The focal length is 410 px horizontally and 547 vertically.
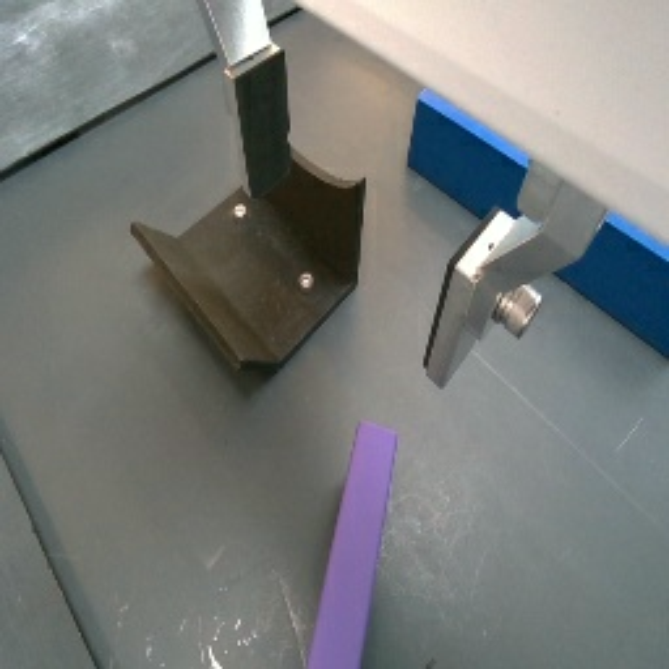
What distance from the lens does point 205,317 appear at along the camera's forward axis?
0.797ft

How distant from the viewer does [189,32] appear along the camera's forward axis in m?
0.417

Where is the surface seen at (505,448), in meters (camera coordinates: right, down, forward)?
(0.110, 0.052, 0.249)

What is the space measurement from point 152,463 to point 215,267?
0.370 feet

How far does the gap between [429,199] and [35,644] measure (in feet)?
1.087

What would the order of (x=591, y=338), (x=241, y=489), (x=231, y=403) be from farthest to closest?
1. (x=591, y=338)
2. (x=231, y=403)
3. (x=241, y=489)

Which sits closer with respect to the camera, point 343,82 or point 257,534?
point 257,534

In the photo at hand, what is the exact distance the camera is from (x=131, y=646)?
0.661ft

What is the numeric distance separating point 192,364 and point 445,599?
0.186m

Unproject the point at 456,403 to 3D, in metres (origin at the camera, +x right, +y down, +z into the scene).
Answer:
(0.083, 0.033, 0.261)

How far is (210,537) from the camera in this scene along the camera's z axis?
224 mm

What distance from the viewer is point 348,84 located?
1.367 feet

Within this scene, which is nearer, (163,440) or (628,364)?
(163,440)

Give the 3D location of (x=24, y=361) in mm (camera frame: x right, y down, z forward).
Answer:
(-203, 14, 272)

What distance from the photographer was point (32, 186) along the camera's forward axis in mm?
346

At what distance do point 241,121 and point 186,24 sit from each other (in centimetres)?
33.0

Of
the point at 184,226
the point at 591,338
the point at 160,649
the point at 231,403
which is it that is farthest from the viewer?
the point at 184,226

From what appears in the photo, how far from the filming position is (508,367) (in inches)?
10.78

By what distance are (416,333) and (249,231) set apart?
0.140 m

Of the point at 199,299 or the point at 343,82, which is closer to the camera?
the point at 199,299

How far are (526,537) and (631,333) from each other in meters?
0.148

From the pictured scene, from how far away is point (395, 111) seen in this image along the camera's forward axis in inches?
15.68

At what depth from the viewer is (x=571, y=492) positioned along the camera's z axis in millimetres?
237
